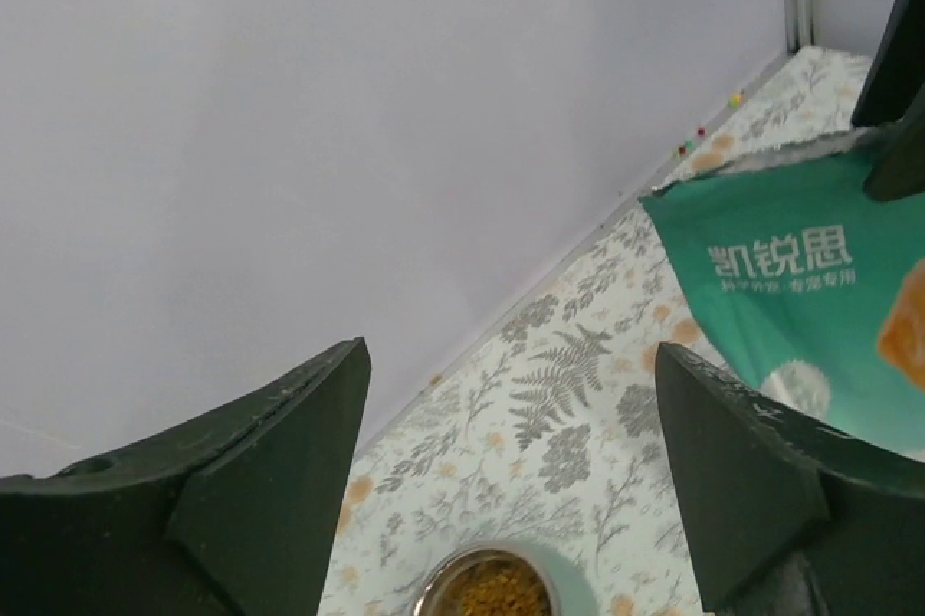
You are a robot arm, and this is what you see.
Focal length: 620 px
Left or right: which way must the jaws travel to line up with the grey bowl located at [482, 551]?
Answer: Left
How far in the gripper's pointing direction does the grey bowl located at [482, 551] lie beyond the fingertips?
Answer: 0.08m
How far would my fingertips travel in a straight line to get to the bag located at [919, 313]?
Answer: 0.23m
